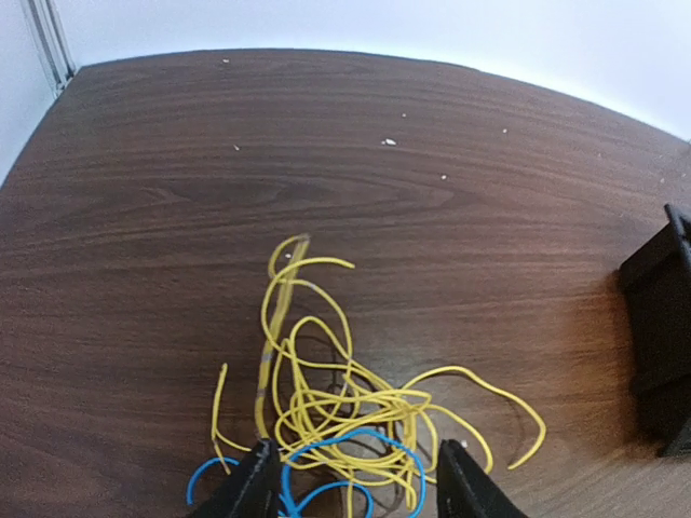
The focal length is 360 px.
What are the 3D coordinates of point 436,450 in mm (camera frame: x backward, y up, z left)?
(-175, -97, -44)

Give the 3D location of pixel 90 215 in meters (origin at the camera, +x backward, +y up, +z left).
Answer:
(-0.217, 0.040, 0.194)

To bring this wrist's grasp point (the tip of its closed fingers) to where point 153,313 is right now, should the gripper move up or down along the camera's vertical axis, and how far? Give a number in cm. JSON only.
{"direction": "up", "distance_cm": 2.7}

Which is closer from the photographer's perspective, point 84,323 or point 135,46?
point 84,323

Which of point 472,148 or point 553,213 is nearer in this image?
point 553,213

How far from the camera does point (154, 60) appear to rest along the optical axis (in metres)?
0.33

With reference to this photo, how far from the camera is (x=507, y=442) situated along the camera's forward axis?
0.18 metres

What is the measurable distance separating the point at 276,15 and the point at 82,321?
0.39 m

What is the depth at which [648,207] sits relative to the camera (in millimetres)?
330

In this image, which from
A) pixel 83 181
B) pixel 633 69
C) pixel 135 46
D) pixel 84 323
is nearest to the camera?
pixel 84 323

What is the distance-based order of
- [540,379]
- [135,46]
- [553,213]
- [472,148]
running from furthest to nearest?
[135,46], [472,148], [553,213], [540,379]

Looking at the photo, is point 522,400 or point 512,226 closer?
point 522,400

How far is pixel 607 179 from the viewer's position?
337mm

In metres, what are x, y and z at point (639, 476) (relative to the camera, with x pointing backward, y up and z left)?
(-0.173, -0.146, -0.202)

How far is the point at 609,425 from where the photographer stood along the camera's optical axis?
0.19 m

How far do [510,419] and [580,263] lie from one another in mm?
151

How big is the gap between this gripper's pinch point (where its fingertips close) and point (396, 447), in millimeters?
88

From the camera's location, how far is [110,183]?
23.3cm

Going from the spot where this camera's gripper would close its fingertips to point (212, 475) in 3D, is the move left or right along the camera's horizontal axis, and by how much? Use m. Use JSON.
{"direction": "left", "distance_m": 0.072}

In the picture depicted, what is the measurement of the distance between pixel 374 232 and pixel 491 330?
101 mm

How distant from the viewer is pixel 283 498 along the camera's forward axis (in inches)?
5.91

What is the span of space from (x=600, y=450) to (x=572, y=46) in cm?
52.0

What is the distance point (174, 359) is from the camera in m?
0.18

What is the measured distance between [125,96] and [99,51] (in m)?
0.16

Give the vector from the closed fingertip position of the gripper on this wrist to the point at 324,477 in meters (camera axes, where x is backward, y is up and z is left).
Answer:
(-0.068, -0.051, 0.016)

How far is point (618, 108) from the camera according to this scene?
1.578 ft

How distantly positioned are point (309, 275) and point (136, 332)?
110 mm
